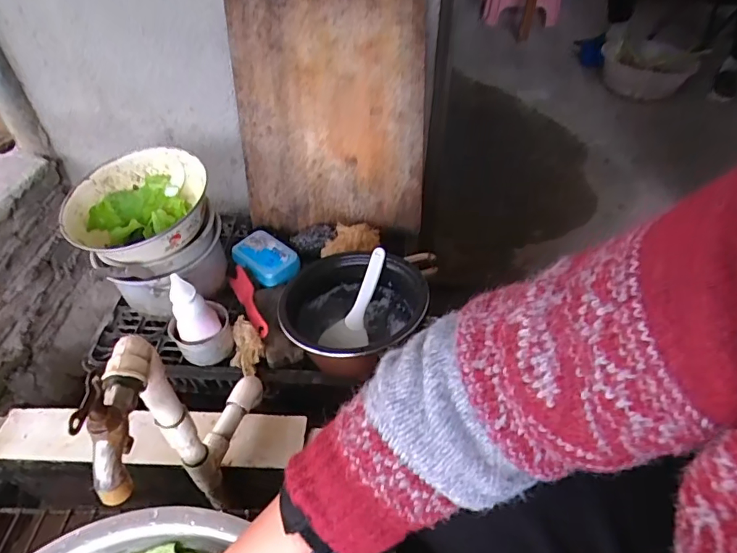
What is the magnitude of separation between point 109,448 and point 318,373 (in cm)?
37.7

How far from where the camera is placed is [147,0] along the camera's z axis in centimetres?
73.5

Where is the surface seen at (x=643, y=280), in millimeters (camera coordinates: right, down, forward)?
(119, 2, 213)

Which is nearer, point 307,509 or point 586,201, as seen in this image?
point 307,509

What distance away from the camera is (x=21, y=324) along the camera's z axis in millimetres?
893

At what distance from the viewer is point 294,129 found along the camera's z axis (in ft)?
2.692

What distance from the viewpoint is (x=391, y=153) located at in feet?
2.812

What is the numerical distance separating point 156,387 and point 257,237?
1.499 feet

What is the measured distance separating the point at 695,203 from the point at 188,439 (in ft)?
1.567

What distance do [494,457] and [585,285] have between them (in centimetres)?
12.9

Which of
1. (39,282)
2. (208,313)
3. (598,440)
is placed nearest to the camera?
(598,440)

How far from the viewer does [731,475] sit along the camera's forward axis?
0.630 feet

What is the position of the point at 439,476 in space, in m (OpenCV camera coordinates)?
(0.043, 0.122, 0.298)

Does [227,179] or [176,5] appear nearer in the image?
[176,5]

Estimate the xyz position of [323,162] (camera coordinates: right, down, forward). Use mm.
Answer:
(-77, -197, 849)

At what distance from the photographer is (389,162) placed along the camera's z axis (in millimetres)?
860

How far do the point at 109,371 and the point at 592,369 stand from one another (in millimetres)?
330

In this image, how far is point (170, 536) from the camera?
451 millimetres

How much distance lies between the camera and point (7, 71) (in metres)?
0.825

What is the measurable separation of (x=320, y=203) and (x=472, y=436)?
2.110 ft

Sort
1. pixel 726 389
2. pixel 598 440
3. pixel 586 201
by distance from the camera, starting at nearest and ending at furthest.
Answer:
pixel 726 389 < pixel 598 440 < pixel 586 201

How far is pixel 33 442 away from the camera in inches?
25.59

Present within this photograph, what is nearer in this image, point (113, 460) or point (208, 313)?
point (113, 460)
